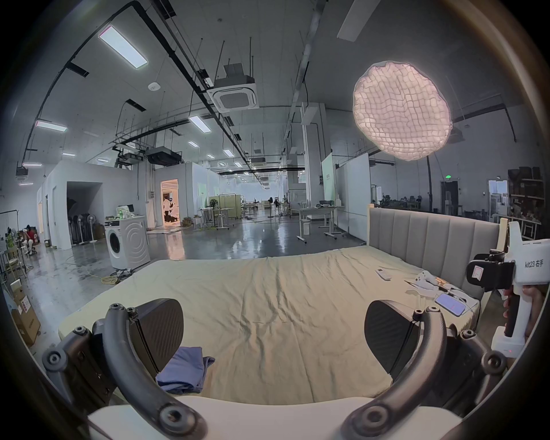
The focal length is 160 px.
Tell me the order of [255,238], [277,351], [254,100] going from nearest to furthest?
[277,351] → [254,100] → [255,238]

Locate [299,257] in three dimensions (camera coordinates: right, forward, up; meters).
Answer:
(0.187, 1.251, -0.292)

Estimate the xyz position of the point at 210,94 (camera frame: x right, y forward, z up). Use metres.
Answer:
(-1.336, 2.526, 2.610)

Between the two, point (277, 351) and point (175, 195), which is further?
point (175, 195)

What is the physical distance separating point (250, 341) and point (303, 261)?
30.24 inches

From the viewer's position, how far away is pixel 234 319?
56.1 centimetres

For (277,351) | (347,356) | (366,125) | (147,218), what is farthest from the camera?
(147,218)

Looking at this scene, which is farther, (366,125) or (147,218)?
(147,218)

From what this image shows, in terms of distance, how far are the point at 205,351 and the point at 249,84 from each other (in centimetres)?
371.1

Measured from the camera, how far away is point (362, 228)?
3.095 m

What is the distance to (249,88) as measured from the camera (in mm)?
2576

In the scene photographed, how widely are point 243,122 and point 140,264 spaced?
7.132m

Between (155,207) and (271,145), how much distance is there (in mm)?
6391

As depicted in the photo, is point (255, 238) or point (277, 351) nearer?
point (277, 351)

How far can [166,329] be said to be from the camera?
2.61 inches

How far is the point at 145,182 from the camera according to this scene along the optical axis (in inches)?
224.30

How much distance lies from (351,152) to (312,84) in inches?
145.82

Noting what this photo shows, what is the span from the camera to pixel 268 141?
7.543 metres

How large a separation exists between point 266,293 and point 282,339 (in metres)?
0.313

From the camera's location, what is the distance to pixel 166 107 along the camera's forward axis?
417.5 cm

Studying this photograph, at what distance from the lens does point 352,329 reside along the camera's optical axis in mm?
454

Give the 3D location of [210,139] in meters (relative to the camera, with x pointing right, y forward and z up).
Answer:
(-2.982, 6.608, 3.765)

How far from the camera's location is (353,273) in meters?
0.883
